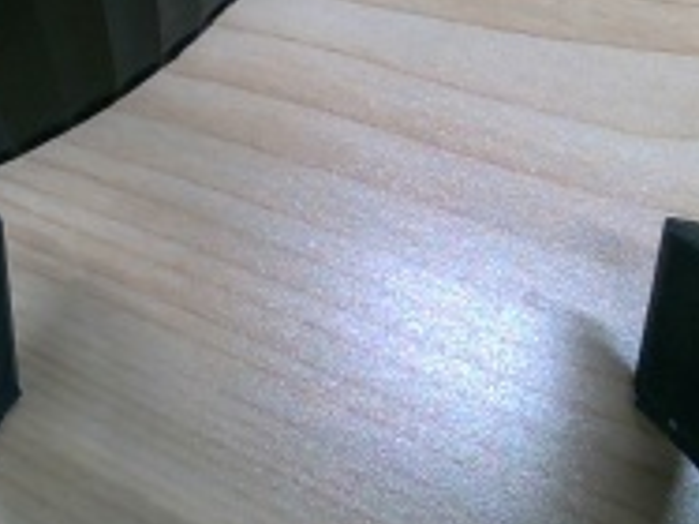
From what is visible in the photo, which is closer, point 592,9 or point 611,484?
point 611,484

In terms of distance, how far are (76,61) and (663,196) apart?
0.083 m

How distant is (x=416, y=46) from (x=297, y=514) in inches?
2.82

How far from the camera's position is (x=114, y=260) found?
4.16 inches

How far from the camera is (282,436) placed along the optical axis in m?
0.099

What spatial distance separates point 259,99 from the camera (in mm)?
119

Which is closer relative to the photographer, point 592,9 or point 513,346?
point 513,346

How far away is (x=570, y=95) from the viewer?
12.6 centimetres

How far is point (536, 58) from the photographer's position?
0.128 metres

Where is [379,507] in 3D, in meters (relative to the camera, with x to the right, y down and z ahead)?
(0.003, 0.028, 0.097)

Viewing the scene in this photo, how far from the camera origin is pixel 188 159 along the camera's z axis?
0.114 metres

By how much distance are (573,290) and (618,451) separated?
2.1cm

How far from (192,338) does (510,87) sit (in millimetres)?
61

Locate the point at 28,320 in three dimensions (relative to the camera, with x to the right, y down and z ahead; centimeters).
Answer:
(-4.1, 0.8, 10.1)

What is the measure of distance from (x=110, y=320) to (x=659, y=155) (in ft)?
0.267

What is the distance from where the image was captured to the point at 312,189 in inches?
4.47

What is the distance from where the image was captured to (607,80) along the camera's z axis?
128mm

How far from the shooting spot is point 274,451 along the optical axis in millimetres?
98

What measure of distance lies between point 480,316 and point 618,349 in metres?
0.018

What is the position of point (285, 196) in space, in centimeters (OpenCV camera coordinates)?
(-0.9, -0.9, 11.3)

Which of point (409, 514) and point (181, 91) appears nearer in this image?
point (409, 514)
